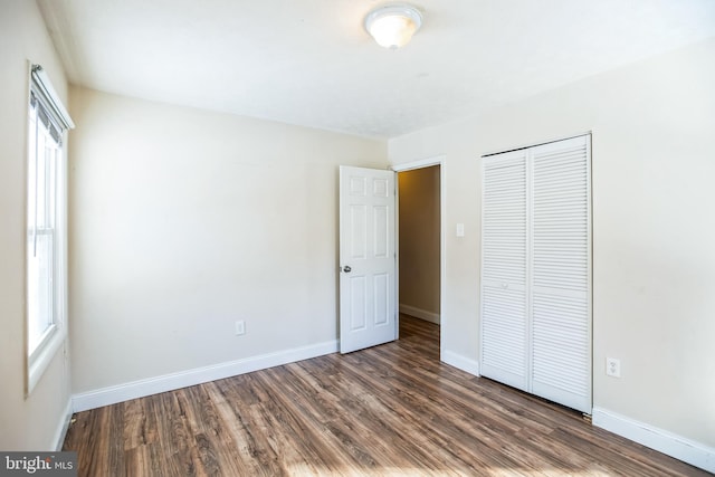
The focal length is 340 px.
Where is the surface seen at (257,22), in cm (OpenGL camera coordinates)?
(-51, 110, -175)

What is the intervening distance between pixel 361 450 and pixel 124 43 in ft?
9.01

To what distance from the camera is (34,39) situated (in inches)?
62.8

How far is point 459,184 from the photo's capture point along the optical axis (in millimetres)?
3299

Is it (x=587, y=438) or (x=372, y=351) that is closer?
(x=587, y=438)

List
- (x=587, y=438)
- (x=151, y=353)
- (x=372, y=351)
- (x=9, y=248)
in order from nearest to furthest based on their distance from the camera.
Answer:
(x=9, y=248)
(x=587, y=438)
(x=151, y=353)
(x=372, y=351)

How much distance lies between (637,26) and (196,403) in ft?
12.2

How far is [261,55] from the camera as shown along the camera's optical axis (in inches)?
81.9

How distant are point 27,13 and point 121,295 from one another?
188cm

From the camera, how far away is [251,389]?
2.90 m

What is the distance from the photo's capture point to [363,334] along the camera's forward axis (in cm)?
385

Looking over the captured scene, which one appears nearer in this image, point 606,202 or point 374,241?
point 606,202

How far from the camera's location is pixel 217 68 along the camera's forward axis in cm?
226

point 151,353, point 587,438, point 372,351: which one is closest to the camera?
point 587,438

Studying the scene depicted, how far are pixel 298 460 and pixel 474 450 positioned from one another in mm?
1053

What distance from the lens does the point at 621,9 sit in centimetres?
165

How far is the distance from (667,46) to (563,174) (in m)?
0.89

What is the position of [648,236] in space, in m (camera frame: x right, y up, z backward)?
(1.80, 0.01, -2.13)

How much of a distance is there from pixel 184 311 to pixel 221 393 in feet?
2.47

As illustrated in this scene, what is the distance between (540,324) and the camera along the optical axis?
8.90ft

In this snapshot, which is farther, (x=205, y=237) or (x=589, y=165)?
(x=205, y=237)

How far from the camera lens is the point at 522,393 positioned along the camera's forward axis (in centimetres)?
280

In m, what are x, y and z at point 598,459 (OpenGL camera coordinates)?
(1.39, -1.28, -1.99)
